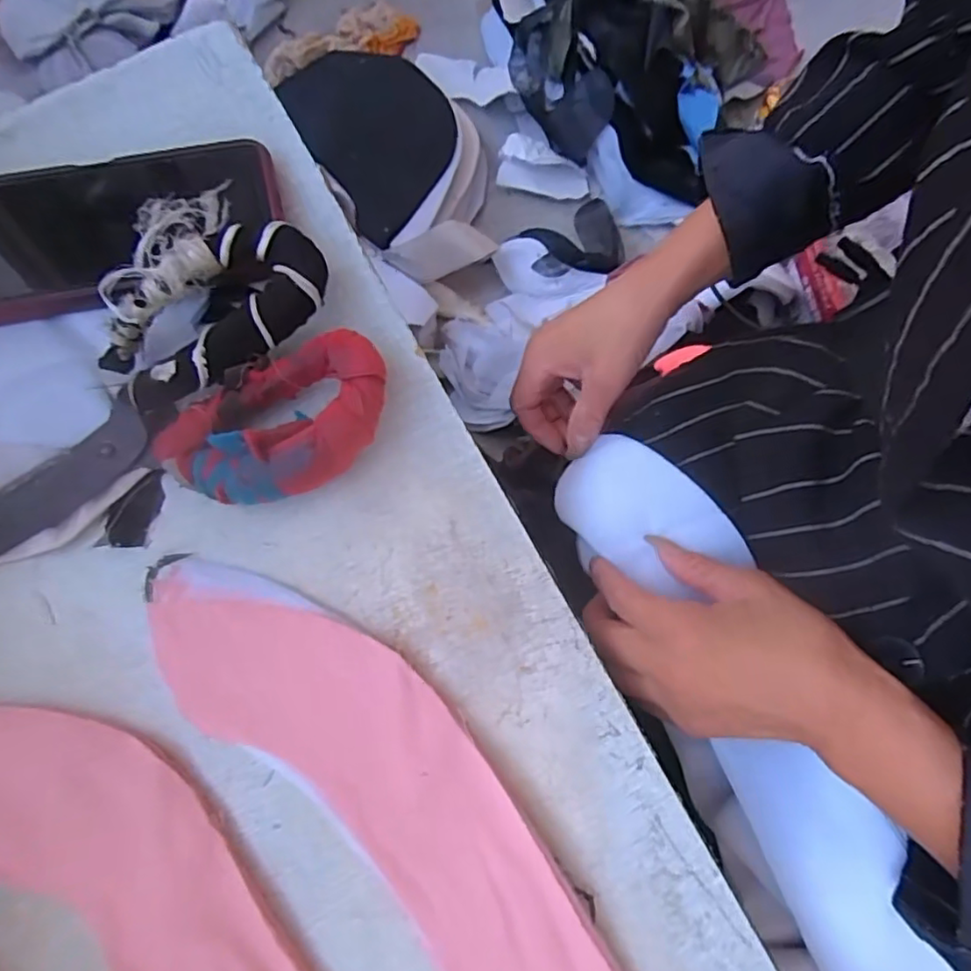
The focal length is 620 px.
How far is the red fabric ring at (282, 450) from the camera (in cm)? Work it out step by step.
Opposite edges: (164, 468), (384, 363)
Physical size ≈ 11.6 cm
Apparent size = √((384 − 164)² + (468 − 363)²) = 244 px
Depth = focal length × physical size / apparent size = 620 × 11.6 / 244 = 29.5 cm
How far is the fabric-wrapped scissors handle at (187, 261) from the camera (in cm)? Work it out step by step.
Opposite edges: (129, 403), (310, 239)
Physical size ≈ 11.7 cm
Apparent size = √((310 − 129)² + (403 − 239)²) = 244 px
Depth = focal length × physical size / apparent size = 620 × 11.7 / 244 = 29.7 cm
